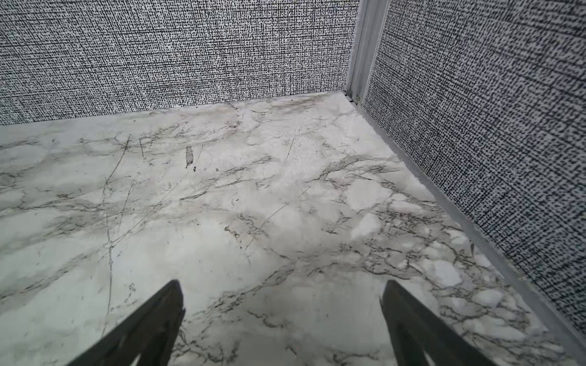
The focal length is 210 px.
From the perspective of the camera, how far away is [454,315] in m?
0.161

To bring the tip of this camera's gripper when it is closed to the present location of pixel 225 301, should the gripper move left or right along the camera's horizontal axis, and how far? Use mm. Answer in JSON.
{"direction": "left", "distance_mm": 50}

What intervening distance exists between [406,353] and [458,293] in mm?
137

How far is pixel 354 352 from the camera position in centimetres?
14.7

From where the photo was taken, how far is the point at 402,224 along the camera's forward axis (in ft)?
0.721

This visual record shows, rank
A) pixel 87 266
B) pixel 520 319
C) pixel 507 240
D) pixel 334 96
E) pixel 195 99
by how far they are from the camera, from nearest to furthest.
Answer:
pixel 520 319 → pixel 87 266 → pixel 507 240 → pixel 195 99 → pixel 334 96

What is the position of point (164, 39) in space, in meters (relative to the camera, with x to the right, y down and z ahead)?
(-0.199, -0.212, 0.337)

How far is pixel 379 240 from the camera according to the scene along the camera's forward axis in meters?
0.208

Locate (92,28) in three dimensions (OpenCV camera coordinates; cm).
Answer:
(-29.8, -21.5, 31.6)

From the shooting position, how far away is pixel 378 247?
0.664ft

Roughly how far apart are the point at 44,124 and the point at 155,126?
20.2 centimetres

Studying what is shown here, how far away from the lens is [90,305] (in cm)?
17.1

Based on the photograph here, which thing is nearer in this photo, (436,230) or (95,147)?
(436,230)

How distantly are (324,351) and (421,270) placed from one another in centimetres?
10.9

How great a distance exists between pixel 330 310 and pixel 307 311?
0.060 feet

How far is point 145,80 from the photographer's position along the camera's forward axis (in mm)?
367

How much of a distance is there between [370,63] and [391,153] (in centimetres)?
20.3

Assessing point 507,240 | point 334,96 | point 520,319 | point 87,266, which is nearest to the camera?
point 520,319

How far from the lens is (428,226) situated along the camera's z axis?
0.217 metres

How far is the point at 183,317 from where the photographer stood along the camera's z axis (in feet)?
0.538

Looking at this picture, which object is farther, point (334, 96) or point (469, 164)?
point (334, 96)

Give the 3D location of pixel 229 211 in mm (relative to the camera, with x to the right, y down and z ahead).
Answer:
(-64, 36, 234)

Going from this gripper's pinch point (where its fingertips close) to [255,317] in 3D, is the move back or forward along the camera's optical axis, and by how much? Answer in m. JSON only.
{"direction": "forward", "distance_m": 0.068}

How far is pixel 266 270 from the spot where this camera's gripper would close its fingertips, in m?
0.099

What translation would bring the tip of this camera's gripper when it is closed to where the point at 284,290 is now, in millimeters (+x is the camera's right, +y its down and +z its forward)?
(-2, 40, 81)

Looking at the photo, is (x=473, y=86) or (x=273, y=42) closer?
(x=473, y=86)

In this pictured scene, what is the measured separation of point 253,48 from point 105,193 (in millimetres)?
305
